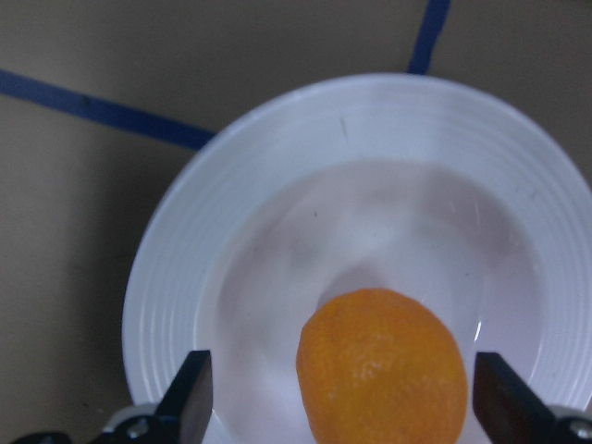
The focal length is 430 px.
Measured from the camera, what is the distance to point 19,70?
189mm

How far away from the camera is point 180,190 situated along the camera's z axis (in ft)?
0.559

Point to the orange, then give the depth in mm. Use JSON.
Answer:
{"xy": [384, 369], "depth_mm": 161}

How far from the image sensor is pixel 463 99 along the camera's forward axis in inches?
6.88

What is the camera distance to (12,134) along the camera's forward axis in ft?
0.639

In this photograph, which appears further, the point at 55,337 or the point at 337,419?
the point at 55,337

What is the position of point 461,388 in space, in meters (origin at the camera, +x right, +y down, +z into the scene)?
(0.064, 0.065, 0.170)

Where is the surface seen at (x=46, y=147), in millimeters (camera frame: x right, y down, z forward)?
(-116, -35, 197)

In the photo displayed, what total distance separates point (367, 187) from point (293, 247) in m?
0.045

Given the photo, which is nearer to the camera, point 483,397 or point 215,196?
point 483,397

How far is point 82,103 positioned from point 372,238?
0.486 feet

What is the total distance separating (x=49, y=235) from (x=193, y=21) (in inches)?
4.78

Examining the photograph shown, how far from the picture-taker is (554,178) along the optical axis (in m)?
0.187

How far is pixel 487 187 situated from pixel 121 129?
0.550ft

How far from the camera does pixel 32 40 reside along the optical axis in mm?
186

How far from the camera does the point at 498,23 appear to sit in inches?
7.86

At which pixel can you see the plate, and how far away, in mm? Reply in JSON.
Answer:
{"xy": [186, 277], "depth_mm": 186}

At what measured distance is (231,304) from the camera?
20.4 cm

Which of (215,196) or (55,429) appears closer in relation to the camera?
(215,196)
